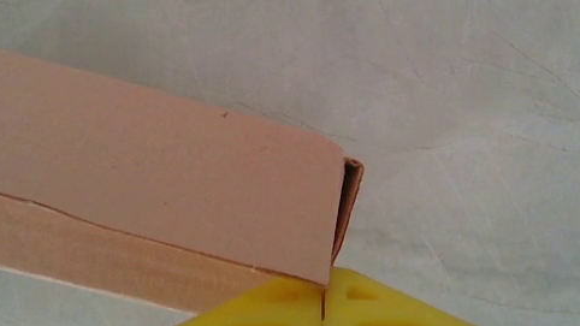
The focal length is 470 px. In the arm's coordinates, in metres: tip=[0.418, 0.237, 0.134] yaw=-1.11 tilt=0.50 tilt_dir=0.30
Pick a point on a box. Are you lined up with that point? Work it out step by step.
Box: at (92, 181)
Going straight down, the gripper lands at: (297, 206)
Gap right in the image ≈ -0.042 m
Gap up in the image ≈ 0.024 m
Image right, in the arm's axes = (cos(yaw), sin(yaw)) = (cos(-1.11), sin(-1.11)) = (0.445, -0.896)
Image up, in the arm's axes = (-sin(yaw), cos(yaw)) = (0.896, 0.445)
Move = gap right × image right + gap up × image up = -0.042 × (0.445, -0.896) + 0.024 × (0.896, 0.445) = (0.003, 0.048) m
Goal = tip + move = (0.418, 0.237) + (0.003, 0.048) = (0.421, 0.285) m
Length of the move = √(0.003² + 0.048²) = 0.048 m
Lined up (within 0.02 m)? 0.048 ≥ 0.02, so no
